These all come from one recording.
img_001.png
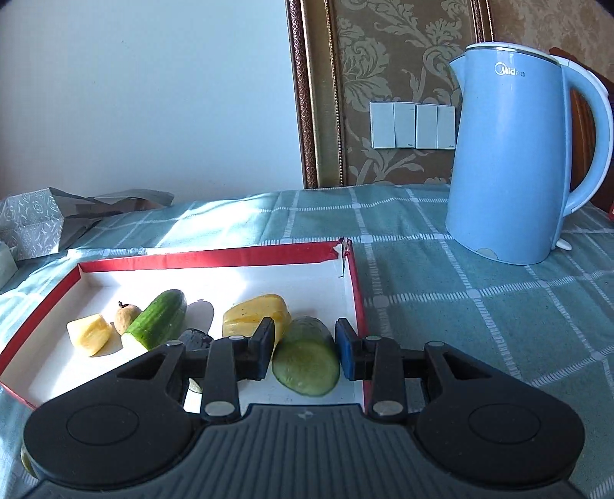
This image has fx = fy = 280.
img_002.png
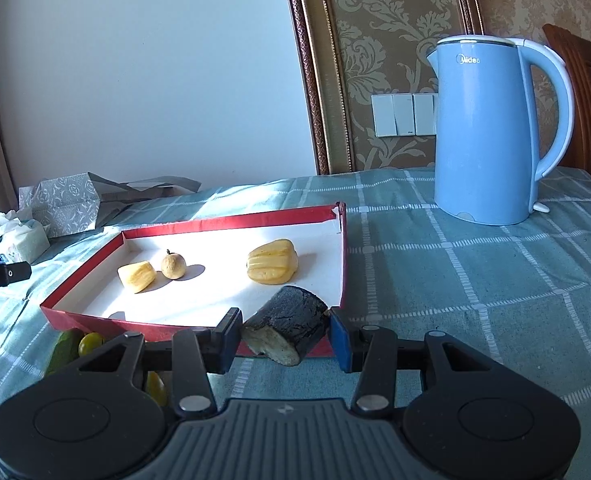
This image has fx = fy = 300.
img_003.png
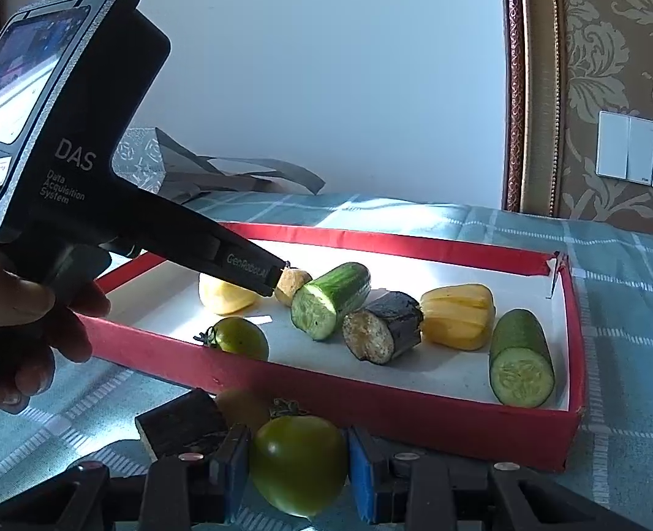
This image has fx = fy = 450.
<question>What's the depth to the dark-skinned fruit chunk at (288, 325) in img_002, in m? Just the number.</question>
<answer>0.118</answer>
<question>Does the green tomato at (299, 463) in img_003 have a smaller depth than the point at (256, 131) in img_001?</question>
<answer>Yes</answer>
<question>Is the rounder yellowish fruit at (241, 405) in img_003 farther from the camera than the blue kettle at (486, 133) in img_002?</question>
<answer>No</answer>
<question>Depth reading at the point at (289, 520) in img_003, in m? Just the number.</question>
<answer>0.159</answer>
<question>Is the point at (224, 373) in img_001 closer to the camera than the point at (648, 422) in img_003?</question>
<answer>Yes</answer>
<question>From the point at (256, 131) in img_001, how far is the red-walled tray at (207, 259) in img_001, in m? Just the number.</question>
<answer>0.393</answer>
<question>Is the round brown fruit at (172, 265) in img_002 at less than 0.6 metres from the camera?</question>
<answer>Yes</answer>
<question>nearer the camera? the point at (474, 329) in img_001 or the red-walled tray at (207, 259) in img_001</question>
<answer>point at (474, 329) in img_001</answer>
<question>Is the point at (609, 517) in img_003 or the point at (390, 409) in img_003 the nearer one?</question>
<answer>point at (609, 517) in img_003</answer>
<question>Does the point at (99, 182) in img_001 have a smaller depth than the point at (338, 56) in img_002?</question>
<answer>No</answer>
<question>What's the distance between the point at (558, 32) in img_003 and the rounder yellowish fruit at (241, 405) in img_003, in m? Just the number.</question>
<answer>0.592</answer>
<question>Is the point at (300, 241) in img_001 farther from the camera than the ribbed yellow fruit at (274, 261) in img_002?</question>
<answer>Yes</answer>
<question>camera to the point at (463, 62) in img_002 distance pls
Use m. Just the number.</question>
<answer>0.267</answer>
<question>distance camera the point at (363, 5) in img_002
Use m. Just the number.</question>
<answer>0.467</answer>
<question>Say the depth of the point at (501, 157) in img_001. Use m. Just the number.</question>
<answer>0.223</answer>
